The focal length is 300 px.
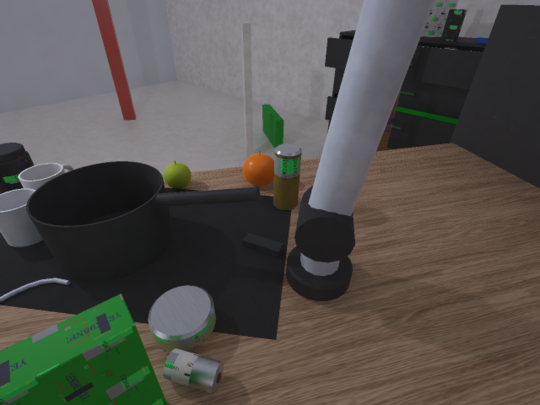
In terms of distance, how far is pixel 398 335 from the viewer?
1.341ft

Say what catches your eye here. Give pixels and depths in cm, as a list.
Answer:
- battery (193, 370): 33.7 cm
- pot (106, 200): 60.4 cm
- can (287, 176): 59.2 cm

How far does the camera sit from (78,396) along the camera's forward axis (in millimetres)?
213

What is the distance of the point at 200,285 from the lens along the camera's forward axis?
47.5cm

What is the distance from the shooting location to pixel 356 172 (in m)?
0.348

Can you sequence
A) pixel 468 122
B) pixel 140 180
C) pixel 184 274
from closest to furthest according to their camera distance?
pixel 184 274 < pixel 140 180 < pixel 468 122

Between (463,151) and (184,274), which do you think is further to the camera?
(463,151)

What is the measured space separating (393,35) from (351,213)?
0.689 ft

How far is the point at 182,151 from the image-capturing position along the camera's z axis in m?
2.341

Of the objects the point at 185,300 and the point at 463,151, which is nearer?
the point at 185,300

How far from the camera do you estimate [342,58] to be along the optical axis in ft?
5.395

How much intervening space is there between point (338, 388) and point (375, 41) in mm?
373

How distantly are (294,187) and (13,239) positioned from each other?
51.9cm

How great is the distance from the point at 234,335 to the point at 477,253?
45.2 centimetres

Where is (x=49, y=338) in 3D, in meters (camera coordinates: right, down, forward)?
(-0.152, 0.094, 0.207)

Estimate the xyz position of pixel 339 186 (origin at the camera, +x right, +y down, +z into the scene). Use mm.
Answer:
(83, -19, 360)

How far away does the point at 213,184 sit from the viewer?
73.1 cm

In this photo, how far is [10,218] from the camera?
20.09 inches
